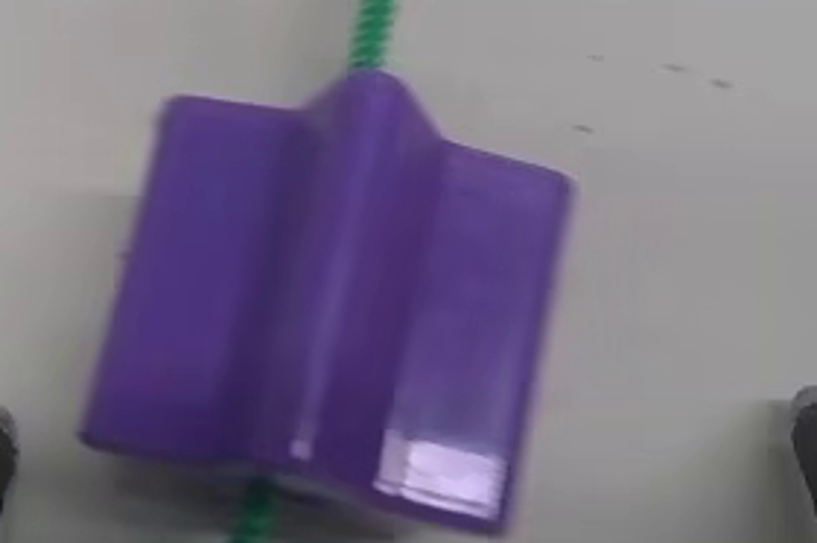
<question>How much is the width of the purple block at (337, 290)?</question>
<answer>roughly 3.3 cm</answer>
